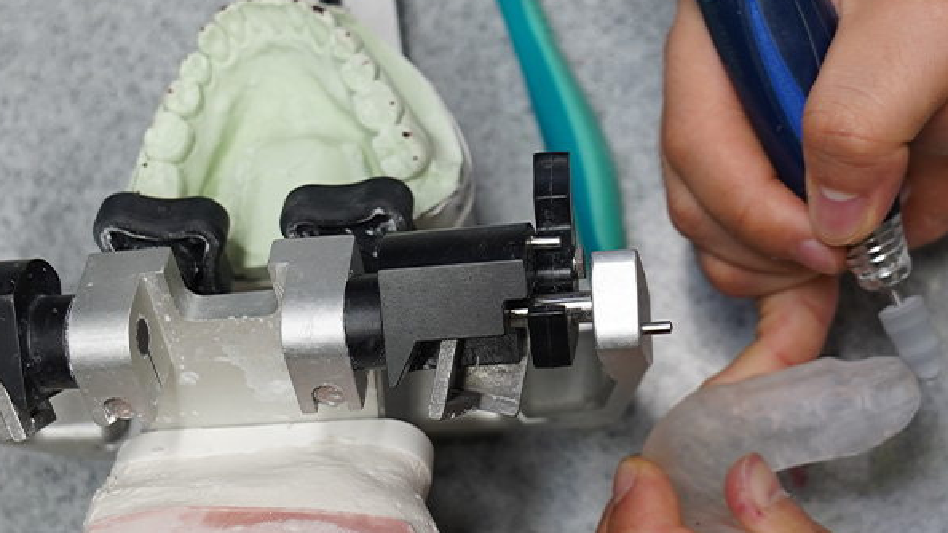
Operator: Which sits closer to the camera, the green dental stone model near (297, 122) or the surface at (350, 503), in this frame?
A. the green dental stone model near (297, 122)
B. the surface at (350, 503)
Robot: B
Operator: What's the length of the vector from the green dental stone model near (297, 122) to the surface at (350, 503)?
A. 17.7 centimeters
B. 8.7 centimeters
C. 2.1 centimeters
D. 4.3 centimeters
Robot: B
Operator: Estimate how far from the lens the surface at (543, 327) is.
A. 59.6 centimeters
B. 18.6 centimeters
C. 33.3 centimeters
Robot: C
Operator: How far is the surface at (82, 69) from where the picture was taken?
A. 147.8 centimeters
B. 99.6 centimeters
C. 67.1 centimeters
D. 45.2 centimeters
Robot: D
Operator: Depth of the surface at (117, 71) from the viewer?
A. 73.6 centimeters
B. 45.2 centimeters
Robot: B
